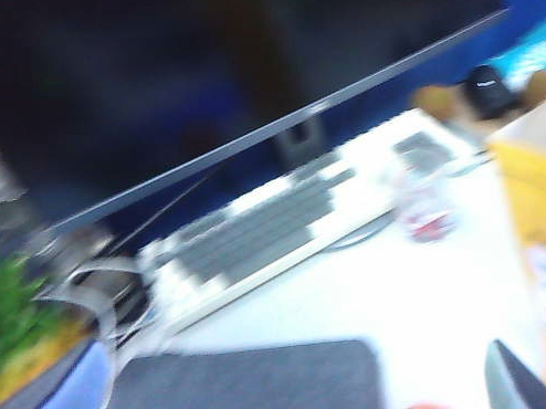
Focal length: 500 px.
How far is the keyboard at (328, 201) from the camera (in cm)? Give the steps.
Physical size ≈ 43.6 cm
Edge pixels: (154, 292), (455, 136)
Size in pixels = sqrt((455 - 154)^2 + (292 - 136)^2) = 339 px
Distance from the camera = focal length * physical size / size in pixels = 500 * 43.6 / 339 = 64.3 cm
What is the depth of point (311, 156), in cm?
73.1
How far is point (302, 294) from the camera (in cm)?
58.6
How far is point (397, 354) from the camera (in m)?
0.491
